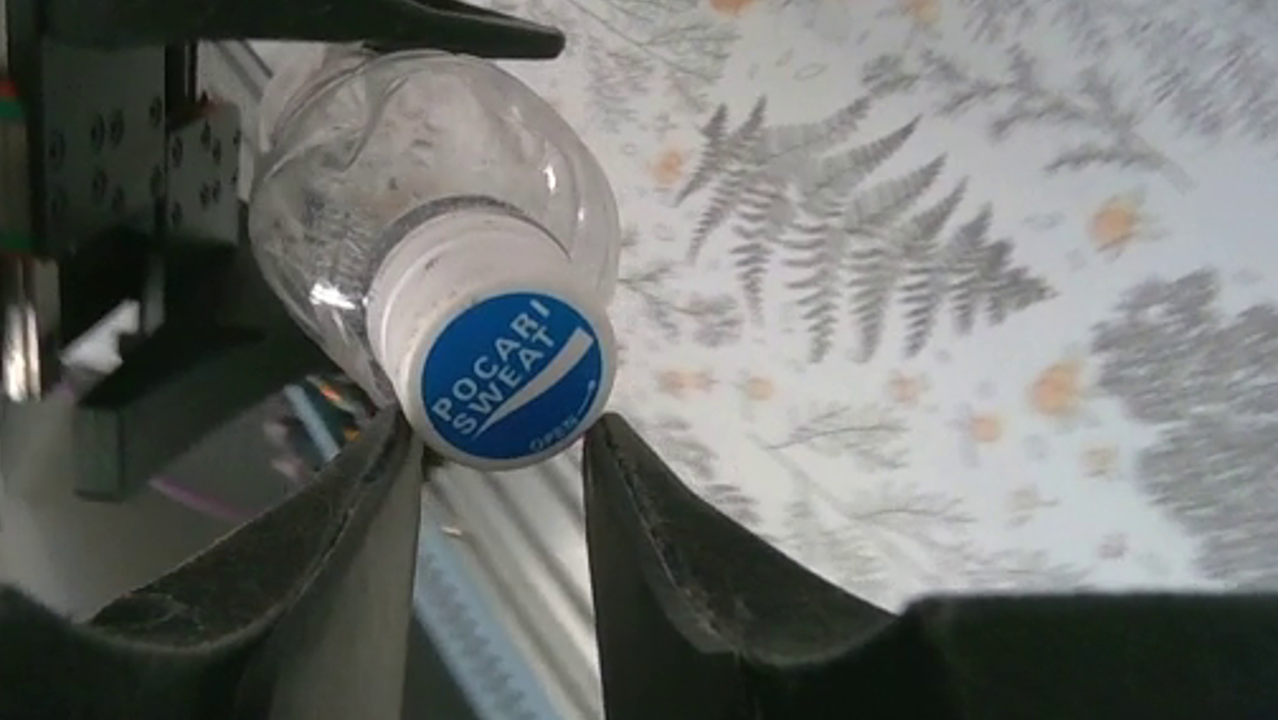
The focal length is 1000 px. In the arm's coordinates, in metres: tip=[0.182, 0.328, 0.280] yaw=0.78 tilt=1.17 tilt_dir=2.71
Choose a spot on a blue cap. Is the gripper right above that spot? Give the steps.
Blue cap: pixel (508, 379)
Where the gripper would land: (990, 448)
Offset right in the image ~ 0.017 m, ignoring height (the point only appears left of the landing spot because of the viewpoint)
Offset up in the image ~ 0.004 m
Image right, in the arm's axes = (cos(yaw), sin(yaw)) = (cos(0.78), sin(0.78)) = (0.711, 0.703)
Image up, in the arm's axes = (-sin(yaw), cos(yaw)) = (-0.703, 0.711)
Move = offset right * image right + offset up * image up = 0.017 * (0.711, 0.703) + 0.004 * (-0.703, 0.711) = (0.009, 0.015) m
Target = tip + move = (0.182, 0.328) + (0.009, 0.015) = (0.191, 0.343) m
Distance to move = sqrt(0.009**2 + 0.015**2) = 0.017 m
Lined up (within 0.02 m)? 0.017 < 0.02, so yes
